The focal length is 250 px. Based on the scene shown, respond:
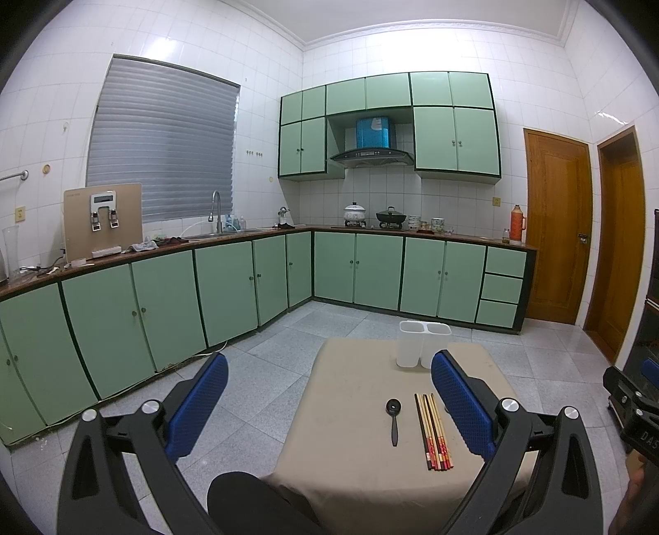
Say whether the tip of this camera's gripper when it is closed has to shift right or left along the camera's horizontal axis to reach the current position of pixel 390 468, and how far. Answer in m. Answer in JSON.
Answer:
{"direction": "right", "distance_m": 0.113}

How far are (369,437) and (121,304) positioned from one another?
4.377 ft

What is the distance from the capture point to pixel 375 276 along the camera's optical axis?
2.36 meters

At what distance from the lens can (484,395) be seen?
3.27 inches

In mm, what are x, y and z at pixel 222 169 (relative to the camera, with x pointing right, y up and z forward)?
(-1017, 1054, 2075)

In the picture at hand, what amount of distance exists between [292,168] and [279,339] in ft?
6.17

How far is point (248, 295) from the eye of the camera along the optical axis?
186.3 cm

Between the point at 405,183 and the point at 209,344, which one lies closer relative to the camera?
the point at 209,344

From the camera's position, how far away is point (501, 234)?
213.2 centimetres

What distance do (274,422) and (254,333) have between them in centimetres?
101.0

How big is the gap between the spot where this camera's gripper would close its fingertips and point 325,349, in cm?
70.4

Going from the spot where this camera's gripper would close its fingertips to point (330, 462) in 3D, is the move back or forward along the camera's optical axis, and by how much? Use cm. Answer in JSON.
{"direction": "forward", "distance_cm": 25.4}

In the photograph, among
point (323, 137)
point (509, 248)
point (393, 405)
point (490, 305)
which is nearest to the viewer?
point (393, 405)

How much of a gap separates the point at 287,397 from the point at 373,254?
4.957 ft

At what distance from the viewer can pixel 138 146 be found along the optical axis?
1.31 m

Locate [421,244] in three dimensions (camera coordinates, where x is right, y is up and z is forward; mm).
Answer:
(795, 314, 2079)

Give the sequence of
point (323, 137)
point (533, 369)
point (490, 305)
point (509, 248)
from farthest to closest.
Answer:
point (323, 137), point (490, 305), point (509, 248), point (533, 369)

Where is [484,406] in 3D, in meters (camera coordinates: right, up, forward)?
(0.061, -0.050, 0.077)

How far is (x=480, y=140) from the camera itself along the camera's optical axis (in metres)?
1.66

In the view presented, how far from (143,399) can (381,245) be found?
220.8cm

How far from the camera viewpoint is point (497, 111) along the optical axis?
1.77m

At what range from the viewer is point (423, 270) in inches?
83.49

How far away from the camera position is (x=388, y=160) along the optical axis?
2311 millimetres

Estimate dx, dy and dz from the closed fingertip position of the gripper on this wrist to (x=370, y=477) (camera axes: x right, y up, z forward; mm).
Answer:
(74, -319, 217)

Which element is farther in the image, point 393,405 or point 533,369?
point 533,369

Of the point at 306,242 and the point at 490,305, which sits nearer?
the point at 490,305

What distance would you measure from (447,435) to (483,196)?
2469 mm
